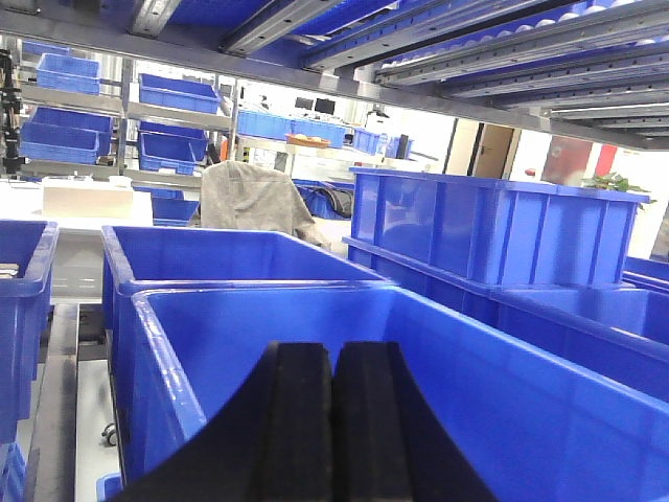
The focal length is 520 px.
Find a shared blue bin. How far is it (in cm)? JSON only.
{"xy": [496, 232], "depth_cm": 77.3}
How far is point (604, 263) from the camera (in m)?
0.902
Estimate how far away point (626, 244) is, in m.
0.884
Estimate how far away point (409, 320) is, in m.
0.634
